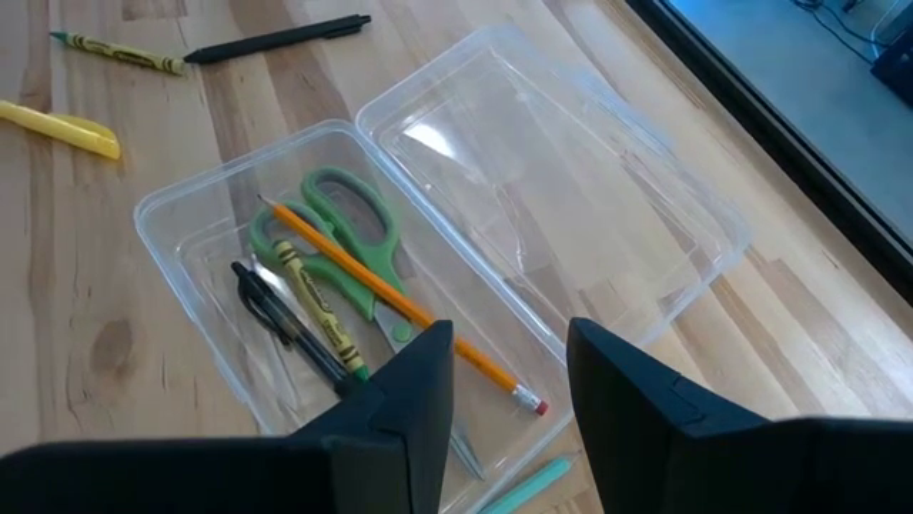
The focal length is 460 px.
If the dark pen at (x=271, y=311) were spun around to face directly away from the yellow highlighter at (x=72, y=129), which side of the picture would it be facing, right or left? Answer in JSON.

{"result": "right"}

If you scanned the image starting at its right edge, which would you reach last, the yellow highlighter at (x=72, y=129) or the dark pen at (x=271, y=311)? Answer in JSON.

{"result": "the yellow highlighter"}

